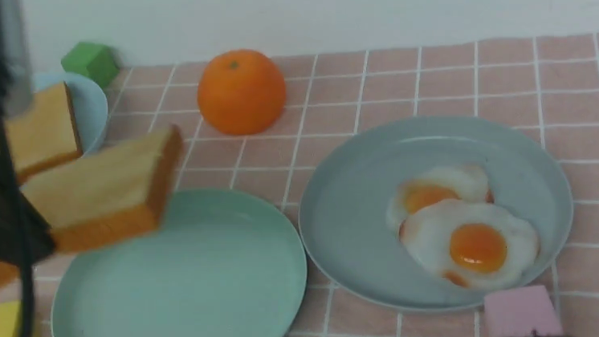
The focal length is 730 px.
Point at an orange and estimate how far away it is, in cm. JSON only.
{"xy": [241, 90], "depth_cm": 59.4}
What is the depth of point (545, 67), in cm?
60.8
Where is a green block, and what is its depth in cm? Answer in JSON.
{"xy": [90, 62], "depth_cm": 71.6}
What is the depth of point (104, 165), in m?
0.430
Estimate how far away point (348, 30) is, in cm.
66.9
